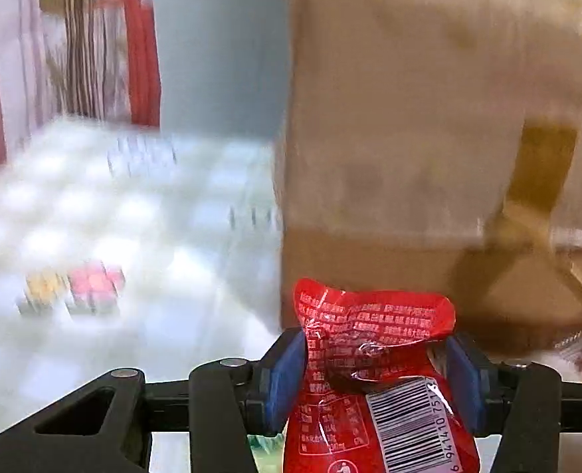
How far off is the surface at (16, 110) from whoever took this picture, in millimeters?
approximately 500 mm
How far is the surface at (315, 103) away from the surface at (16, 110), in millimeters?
approximately 451 mm
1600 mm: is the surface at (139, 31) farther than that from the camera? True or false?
false
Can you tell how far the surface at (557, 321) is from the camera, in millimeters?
approximately 270 mm
